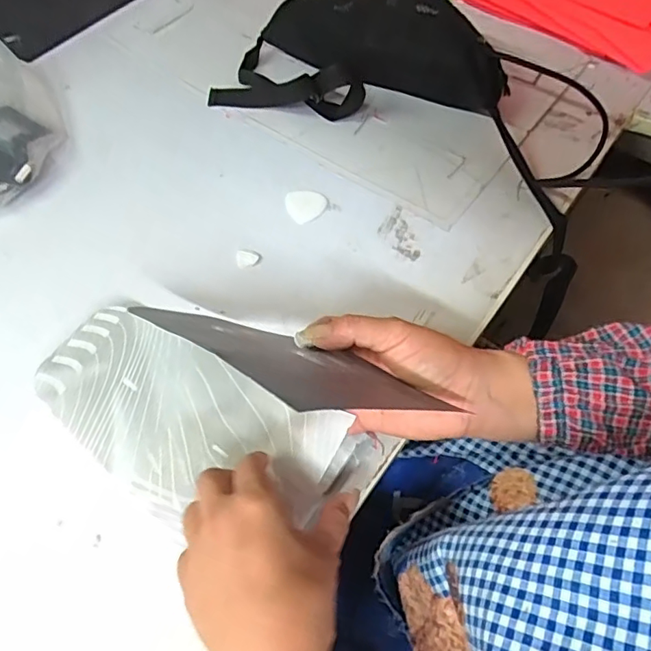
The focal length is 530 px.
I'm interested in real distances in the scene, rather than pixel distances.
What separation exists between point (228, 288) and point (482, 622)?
0.335 meters

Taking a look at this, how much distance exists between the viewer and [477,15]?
696mm

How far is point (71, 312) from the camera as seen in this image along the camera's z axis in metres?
0.486

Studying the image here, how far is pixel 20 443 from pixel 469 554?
0.347m

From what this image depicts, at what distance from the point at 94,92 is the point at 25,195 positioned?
17.0cm

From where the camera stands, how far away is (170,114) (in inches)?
24.34

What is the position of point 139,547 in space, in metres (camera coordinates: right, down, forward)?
(-0.130, 0.155, 0.372)

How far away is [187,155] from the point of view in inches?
22.90

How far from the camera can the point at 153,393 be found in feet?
1.365

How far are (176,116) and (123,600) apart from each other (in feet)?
1.642

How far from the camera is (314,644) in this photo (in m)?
0.249

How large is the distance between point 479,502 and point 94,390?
321 mm

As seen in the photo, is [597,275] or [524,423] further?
[597,275]

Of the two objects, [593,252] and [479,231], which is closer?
[479,231]

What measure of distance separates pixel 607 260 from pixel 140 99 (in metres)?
0.950

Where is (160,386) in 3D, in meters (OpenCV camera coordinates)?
(-0.130, 0.048, 0.418)

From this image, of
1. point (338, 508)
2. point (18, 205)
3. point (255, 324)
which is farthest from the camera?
point (18, 205)

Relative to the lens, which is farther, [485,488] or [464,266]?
[464,266]

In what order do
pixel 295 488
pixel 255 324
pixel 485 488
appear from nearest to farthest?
pixel 295 488 < pixel 485 488 < pixel 255 324

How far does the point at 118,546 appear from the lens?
376 mm

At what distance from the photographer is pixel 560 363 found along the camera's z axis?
1.112ft

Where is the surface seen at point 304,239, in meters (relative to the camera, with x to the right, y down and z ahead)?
(-0.020, -0.084, 0.519)

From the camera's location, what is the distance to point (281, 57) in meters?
0.657
